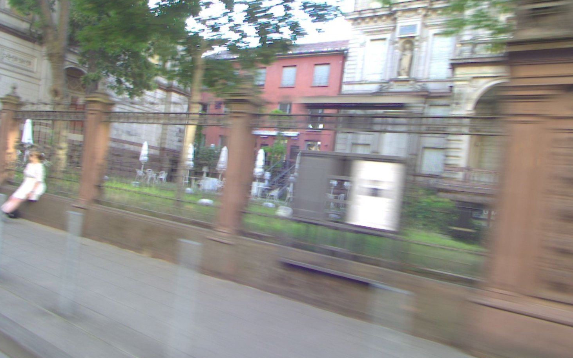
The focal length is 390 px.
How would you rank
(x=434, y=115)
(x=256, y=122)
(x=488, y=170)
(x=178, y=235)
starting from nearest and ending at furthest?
1. (x=434, y=115)
2. (x=256, y=122)
3. (x=178, y=235)
4. (x=488, y=170)

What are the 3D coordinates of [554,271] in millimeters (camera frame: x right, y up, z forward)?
(2410, -800, 3475)

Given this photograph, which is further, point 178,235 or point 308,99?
point 178,235

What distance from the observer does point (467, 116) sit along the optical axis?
13.1 feet

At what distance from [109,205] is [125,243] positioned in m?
1.51

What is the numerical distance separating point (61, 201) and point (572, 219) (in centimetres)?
802

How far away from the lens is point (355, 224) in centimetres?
434

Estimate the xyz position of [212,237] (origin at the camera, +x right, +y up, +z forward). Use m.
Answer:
(-1.04, -0.80, 5.37)

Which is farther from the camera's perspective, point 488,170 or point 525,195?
point 488,170

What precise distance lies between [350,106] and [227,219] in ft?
7.31

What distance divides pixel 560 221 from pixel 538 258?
0.38 m

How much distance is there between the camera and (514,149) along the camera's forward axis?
3.66 metres

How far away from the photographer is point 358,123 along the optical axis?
4.51 meters

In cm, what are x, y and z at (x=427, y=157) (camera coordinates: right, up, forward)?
(882, 129, 2442)

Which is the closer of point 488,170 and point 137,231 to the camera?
point 137,231

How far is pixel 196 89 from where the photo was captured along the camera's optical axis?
787 cm

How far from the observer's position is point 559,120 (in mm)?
3594

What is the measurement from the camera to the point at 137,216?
6354mm

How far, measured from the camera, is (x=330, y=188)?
4527 millimetres

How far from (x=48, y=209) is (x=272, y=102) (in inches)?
210

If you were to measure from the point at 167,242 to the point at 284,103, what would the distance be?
271cm

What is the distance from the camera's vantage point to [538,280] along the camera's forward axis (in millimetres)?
3546

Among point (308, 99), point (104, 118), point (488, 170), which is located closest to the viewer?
point (308, 99)
